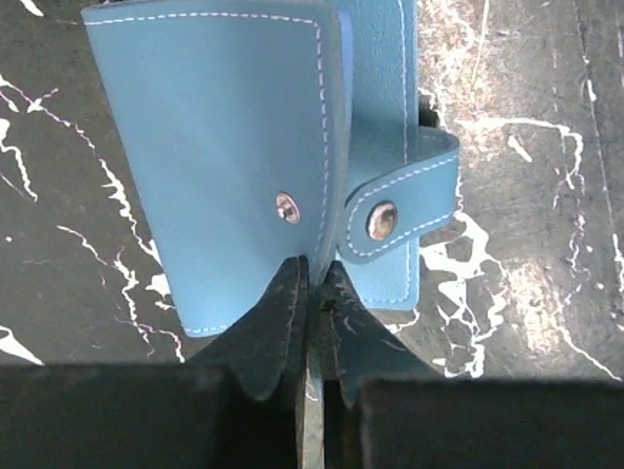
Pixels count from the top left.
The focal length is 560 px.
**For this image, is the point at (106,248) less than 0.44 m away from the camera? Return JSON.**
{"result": true}

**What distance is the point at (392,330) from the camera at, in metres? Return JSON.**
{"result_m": 0.201}

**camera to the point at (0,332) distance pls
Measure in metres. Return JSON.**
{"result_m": 0.203}

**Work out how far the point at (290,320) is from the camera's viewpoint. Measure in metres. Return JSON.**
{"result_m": 0.099}

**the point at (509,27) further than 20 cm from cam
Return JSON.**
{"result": false}

